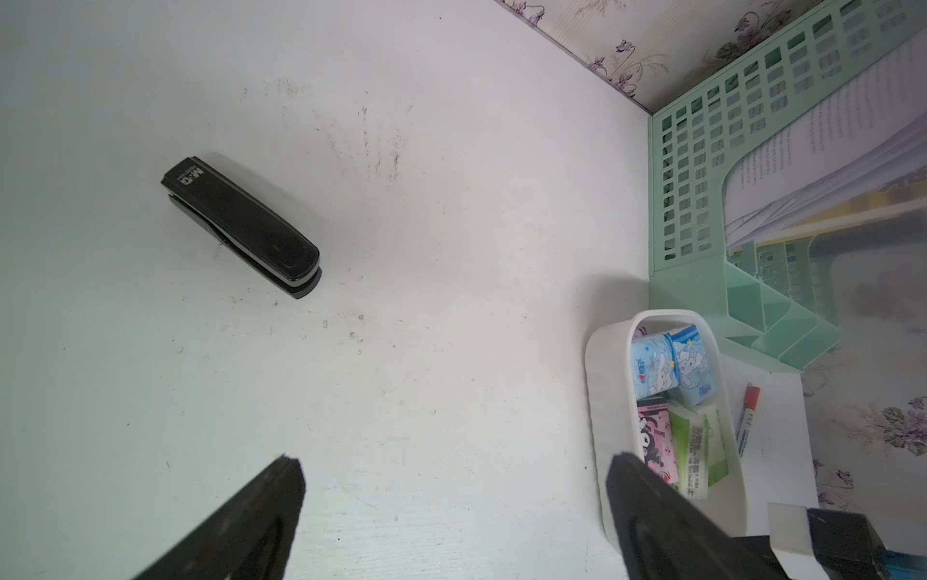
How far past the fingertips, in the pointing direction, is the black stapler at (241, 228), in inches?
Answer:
5.4 inches
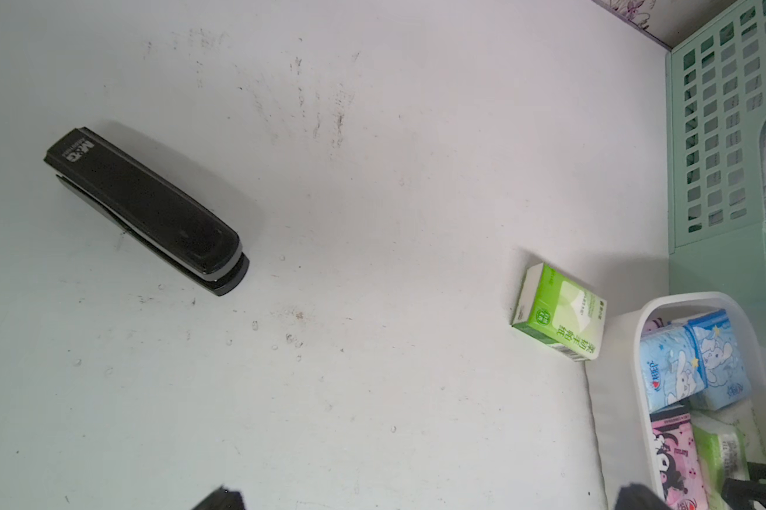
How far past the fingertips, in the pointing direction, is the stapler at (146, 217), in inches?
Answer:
5.3 inches
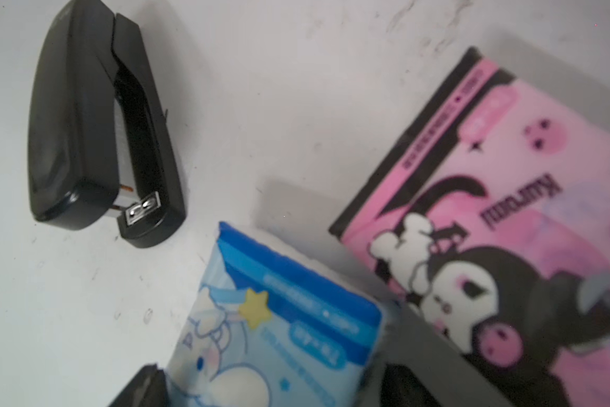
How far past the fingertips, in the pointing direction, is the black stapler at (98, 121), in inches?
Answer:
2.0 inches
